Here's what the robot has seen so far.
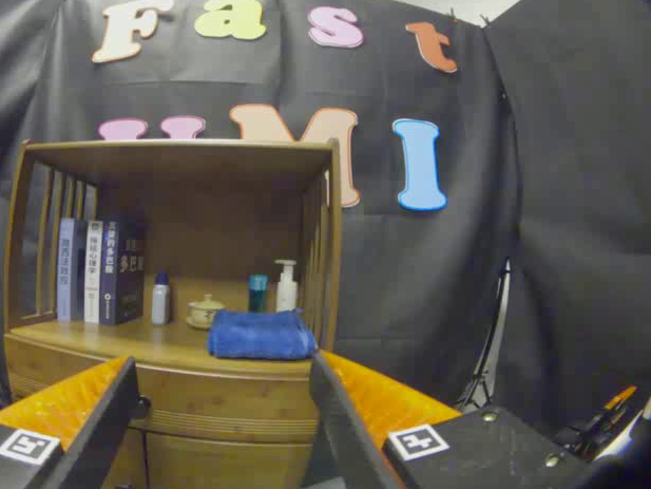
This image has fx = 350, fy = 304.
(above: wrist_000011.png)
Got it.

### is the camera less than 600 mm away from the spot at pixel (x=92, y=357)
yes

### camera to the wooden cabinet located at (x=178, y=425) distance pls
Looking through the camera, the wooden cabinet located at (x=178, y=425) is about 430 mm away.

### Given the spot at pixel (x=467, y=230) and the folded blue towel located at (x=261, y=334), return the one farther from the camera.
From the camera's viewpoint, the farther of the spot at pixel (x=467, y=230) and the folded blue towel located at (x=261, y=334) is the spot at pixel (x=467, y=230).

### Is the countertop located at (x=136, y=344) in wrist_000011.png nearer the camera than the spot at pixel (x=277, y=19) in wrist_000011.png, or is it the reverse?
Weighing the countertop located at (x=136, y=344) in wrist_000011.png against the spot at pixel (x=277, y=19) in wrist_000011.png for camera distance, the nearer is the countertop located at (x=136, y=344) in wrist_000011.png.

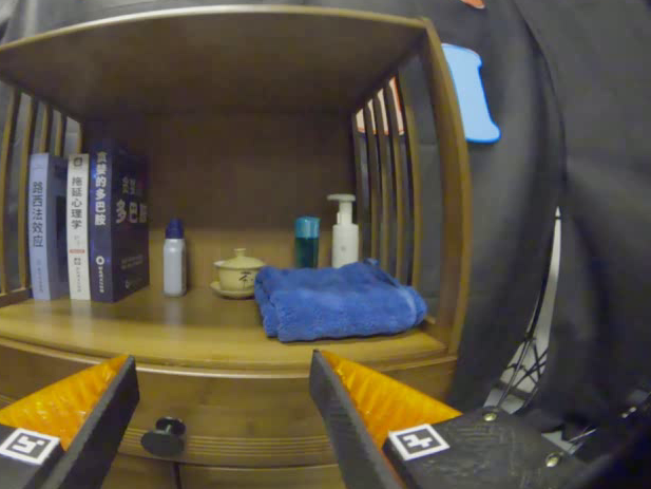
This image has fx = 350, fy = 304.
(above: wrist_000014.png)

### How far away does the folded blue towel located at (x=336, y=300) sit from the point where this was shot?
The distance from the camera to the folded blue towel located at (x=336, y=300) is 353 mm.

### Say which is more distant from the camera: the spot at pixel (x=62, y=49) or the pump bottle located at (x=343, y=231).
Checking the spot at pixel (x=62, y=49) against the pump bottle located at (x=343, y=231), the farther from the camera turns out to be the pump bottle located at (x=343, y=231).

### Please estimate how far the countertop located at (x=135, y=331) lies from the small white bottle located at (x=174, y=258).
The vector from the countertop located at (x=135, y=331) to the small white bottle located at (x=174, y=258) has a length of 197 mm.

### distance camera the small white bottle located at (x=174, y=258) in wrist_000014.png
The distance between the lens and the small white bottle located at (x=174, y=258) in wrist_000014.png is 499 mm.

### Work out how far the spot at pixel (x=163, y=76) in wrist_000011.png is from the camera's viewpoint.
Looking through the camera, the spot at pixel (x=163, y=76) in wrist_000011.png is about 814 mm away.

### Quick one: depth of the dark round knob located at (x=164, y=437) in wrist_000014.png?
Looking through the camera, the dark round knob located at (x=164, y=437) in wrist_000014.png is about 228 mm away.

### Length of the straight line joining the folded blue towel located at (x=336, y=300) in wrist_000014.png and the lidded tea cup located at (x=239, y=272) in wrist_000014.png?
The vector from the folded blue towel located at (x=336, y=300) in wrist_000014.png to the lidded tea cup located at (x=239, y=272) in wrist_000014.png has a length of 206 mm.

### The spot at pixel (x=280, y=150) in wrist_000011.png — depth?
The spot at pixel (x=280, y=150) in wrist_000011.png appears at a camera distance of 528 mm.

